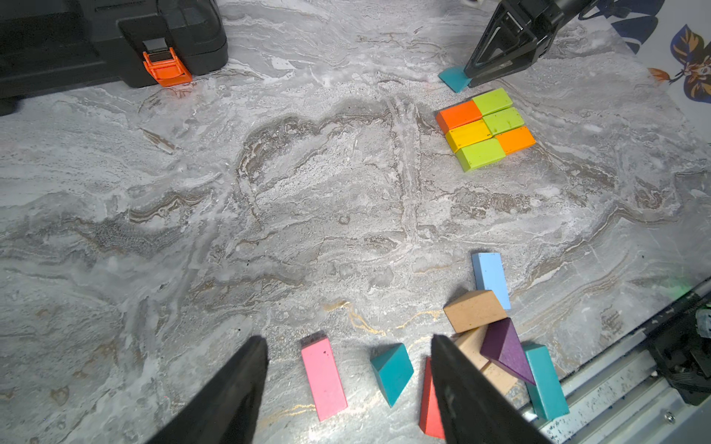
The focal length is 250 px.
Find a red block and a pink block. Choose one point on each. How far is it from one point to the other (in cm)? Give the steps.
Red block: pixel (430, 420), depth ≈ 24.3 cm
Pink block: pixel (317, 353), depth ≈ 24.6 cm
Offset across the image ≈ 12.6 cm
Depth offset = 24.6 − 24.3 = 0.3 cm
Distance = √(offset across the image² + depth offset²) = √(12.6² + 0.3²) = 12.6 cm
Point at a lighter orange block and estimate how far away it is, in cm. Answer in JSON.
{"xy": [517, 139], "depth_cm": 35.1}
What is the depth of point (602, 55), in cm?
45.2
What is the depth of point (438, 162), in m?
0.34
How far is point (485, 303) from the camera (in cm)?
26.0
